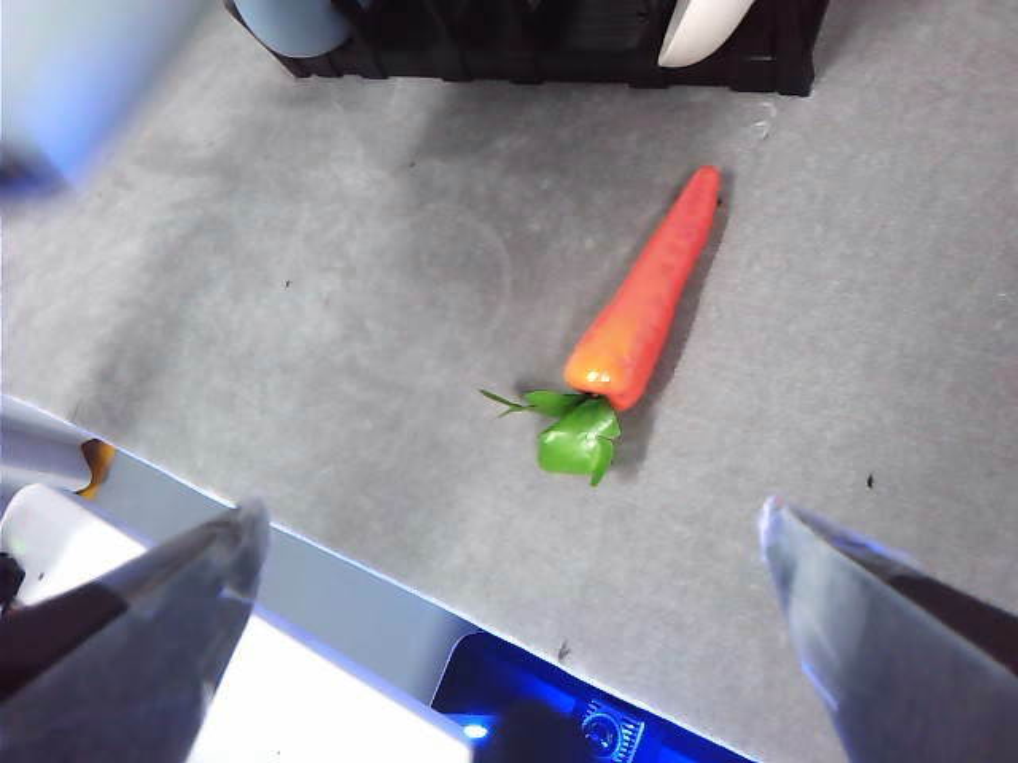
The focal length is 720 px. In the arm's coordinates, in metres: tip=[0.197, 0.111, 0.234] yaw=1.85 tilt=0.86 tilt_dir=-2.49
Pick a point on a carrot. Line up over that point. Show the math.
Carrot: pixel (613, 361)
Where the gripper would land: (710, 625)
Gap right in the image ≈ -0.028 m
Gap up in the image ≈ 0.118 m
Image right, in the arm's axes = (cos(yaw), sin(yaw)) = (cos(1.85), sin(1.85)) = (-0.276, 0.961)
Image up, in the arm's axes = (-sin(yaw), cos(yaw)) = (-0.961, -0.276)
Move = gap right × image right + gap up × image up = -0.028 × (-0.276, 0.961) + 0.118 × (-0.961, -0.276) = (-0.106, -0.059) m
Target = tip + move = (0.197, 0.111) + (-0.106, -0.059) = (0.091, 0.052) m
Length of the move = √((-0.106)² + (-0.059)²) = 0.121 m
Lined up before the move (within 0.02 m)? 0.121 ≥ 0.02, so no
